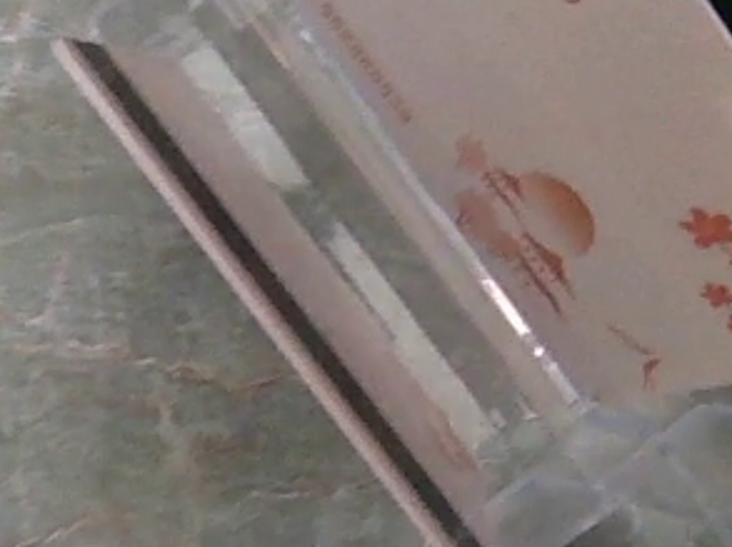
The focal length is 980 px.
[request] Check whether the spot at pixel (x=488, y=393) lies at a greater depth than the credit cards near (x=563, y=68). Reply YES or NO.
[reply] YES
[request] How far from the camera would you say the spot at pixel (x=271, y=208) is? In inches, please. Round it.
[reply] 7
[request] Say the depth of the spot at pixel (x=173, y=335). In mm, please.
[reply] 164
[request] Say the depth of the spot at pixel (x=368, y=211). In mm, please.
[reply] 168
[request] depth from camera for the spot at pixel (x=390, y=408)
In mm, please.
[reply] 169
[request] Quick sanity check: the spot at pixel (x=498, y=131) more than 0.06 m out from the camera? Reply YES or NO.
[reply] YES
